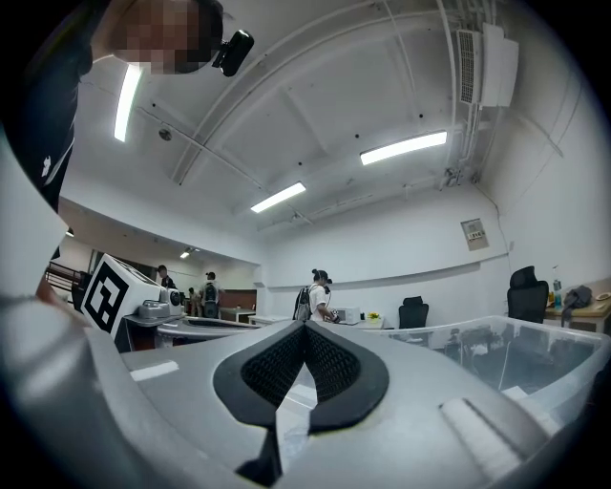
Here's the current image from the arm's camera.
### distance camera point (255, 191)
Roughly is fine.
3.0 m

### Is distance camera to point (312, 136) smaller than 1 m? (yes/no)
no

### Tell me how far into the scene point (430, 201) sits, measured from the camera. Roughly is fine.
2.3 m

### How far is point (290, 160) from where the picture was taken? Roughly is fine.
2.4 m

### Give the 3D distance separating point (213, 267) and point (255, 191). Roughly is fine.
5.2 m

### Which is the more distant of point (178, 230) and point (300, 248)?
point (300, 248)

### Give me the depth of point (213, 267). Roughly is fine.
6.3 m

